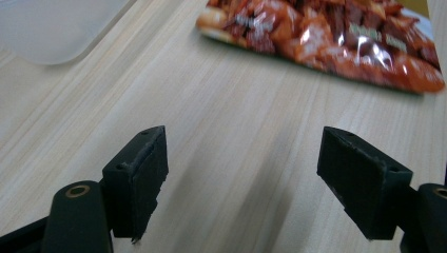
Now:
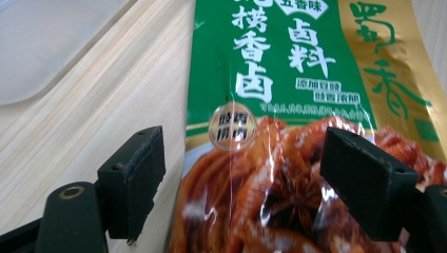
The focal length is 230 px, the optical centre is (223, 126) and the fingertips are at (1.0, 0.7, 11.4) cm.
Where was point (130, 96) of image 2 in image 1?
[155, 58]
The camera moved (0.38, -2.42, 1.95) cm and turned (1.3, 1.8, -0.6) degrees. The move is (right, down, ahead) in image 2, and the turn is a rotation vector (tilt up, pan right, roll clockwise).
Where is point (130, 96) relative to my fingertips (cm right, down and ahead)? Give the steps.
Match in image 1: (155, 58)
Lens distortion: small
Corrected for the turn = (155, 58) rotated by (-1.3, -1.8, 0.6) degrees = (148, 62)
Disparity in y = 62 - 96 = -34 px
Pixels from centre = 62 - 126 = -64 px
Depth = (focal length * move down - pixels from centre * move ahead) / disparity = (230 * (-2.42) - (-64) * 1.95) / (-34) = (-556.6 - (-124.8)) / (-34) = -431.8 / (-34) = 12.7 cm
Right of the camera = (x - centre x) * depth / focal length = (130 - 223) * 12.7 / 230 = -5.1 cm
Down from the camera = (y - centre y) * depth / focal length = (96 - 126) * 12.7 / 230 = -1.7 cm
Offset = (right, down, depth) - fingertips = (-5.1, -1.7, 12.7) - (1.0, 0.7, 11.4) = (-6.1, -2.4, 1.3) cm
Would the fingertips close on that exact spot? no
